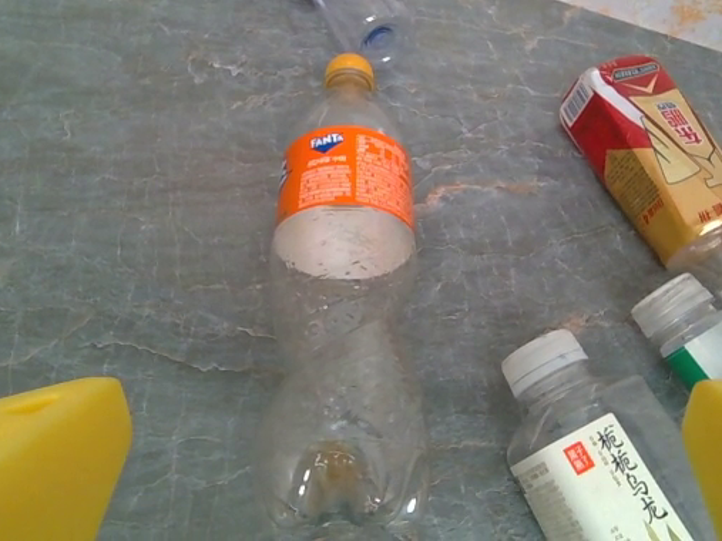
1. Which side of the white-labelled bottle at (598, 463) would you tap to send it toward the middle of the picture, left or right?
Right.
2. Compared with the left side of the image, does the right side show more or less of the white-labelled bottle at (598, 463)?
More.
